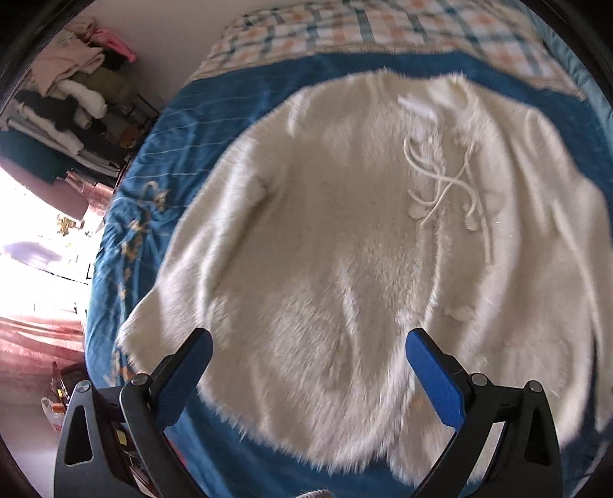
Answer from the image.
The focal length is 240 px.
Report the depth value at point 136,310. In millimeters, please. Just the number.
303
Report the depth value at point 477,232. In millimeters, please. Just the number.
199
Report the depth value at point 210,271. In millimeters, please. Just the number.
266
Report the depth value at point 388,80. In millimeters, please. Just the number.
273
Report the depth value at point 195,213. In millimeters, please. Just the number.
322
Report the depth value at point 270,282. In millimeters, please. Just the number.
254
i need the depth for point 220,241
In millimeters, please. Just the number.
264
